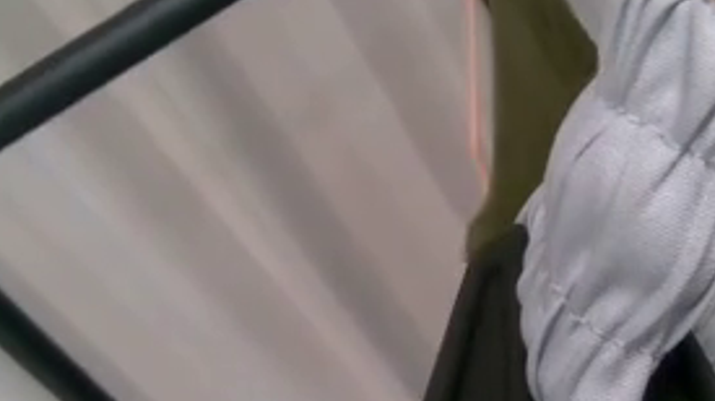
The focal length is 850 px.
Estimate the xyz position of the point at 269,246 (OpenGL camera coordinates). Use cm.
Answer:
(-12.7, -7.1, -130.5)

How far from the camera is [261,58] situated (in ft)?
3.914

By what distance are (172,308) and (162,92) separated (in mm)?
326

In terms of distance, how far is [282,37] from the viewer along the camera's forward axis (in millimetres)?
1191

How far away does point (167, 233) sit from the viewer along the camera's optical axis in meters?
1.246

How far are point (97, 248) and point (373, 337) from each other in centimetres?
46.0

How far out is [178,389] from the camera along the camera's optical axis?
1.357 m

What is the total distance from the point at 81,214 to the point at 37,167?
0.276 ft

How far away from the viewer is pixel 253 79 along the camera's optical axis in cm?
120.0

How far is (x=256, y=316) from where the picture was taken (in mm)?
1344

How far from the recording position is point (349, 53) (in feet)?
4.027

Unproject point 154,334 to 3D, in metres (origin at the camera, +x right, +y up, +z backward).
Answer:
(-0.296, -0.202, -1.303)

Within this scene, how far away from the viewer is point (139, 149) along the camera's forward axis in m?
1.186

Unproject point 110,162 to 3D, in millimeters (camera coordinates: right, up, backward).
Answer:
(-319, 47, -1181)

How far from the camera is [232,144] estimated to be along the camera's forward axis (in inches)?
48.31
